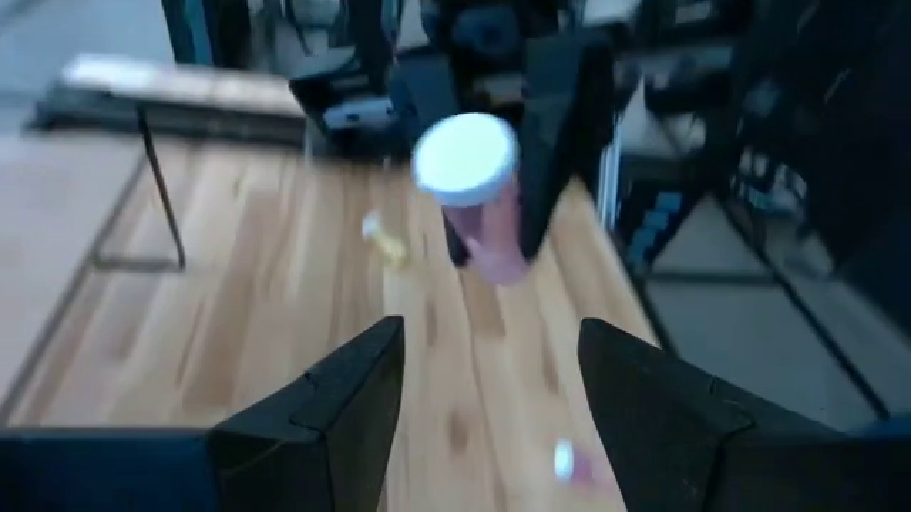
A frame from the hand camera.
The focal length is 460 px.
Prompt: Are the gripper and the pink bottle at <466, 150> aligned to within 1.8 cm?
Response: No

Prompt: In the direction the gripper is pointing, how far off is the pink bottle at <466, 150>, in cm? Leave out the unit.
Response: 6.9

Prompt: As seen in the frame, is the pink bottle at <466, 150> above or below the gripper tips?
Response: Above

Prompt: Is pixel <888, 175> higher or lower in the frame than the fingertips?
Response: Higher

